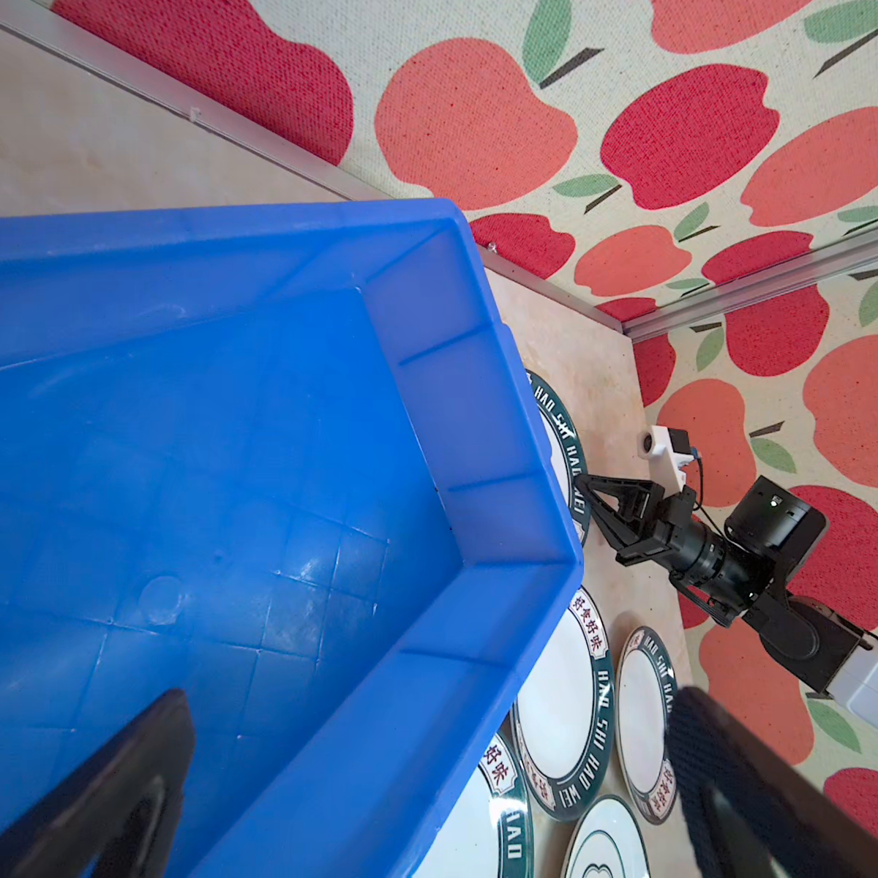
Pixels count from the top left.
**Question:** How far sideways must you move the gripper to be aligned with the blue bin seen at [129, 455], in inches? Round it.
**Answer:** It comes to 5 inches to the left.

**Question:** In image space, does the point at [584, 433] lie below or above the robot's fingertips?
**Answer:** In the photo, the point at [584, 433] is above the robot's fingertips.

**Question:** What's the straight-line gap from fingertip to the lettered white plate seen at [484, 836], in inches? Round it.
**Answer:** 13 inches in a straight line.

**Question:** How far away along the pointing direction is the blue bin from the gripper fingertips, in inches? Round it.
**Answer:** Looks like 5 inches.

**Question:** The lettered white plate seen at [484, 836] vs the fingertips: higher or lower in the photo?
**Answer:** The lettered white plate seen at [484, 836] is lower in the photo.

